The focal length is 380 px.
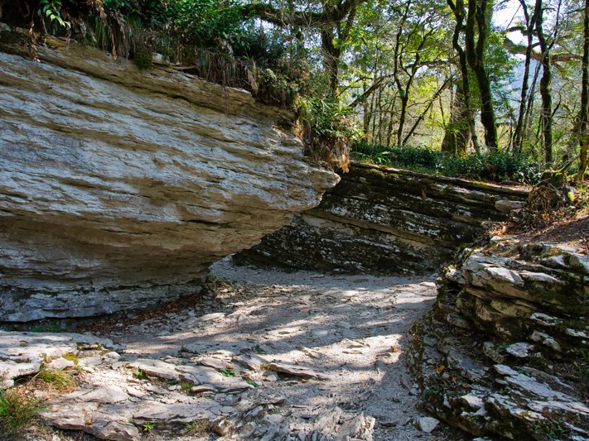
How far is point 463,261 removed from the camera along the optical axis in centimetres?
586

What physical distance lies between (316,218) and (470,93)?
7759 mm

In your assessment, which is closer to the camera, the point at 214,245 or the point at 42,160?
the point at 42,160

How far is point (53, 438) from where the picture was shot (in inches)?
119

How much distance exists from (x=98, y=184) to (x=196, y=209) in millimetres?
1552

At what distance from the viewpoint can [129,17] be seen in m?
5.70

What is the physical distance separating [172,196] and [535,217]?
6027 mm

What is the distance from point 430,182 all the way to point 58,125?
783 centimetres

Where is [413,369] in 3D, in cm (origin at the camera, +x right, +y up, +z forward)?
(143, -179, 458)

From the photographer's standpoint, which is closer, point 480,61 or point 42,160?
point 42,160

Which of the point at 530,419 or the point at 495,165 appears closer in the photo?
the point at 530,419

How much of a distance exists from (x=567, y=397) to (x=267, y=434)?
2.55 m

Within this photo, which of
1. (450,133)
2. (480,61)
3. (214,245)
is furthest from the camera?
(450,133)

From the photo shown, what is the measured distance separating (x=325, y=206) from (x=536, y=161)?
19.1 feet

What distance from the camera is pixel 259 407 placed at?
145 inches

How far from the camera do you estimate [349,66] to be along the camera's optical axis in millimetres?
14227

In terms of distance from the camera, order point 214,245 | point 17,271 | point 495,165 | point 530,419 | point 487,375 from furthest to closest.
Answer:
point 495,165
point 214,245
point 17,271
point 487,375
point 530,419

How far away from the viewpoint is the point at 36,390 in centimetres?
346

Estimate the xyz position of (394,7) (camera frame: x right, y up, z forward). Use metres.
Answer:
(3.48, 7.40, 13.27)

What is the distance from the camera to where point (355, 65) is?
13975 millimetres

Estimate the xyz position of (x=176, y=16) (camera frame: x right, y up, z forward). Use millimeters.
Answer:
(-1900, 3270, 6155)

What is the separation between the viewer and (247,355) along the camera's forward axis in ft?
16.5

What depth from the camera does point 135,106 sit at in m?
5.55
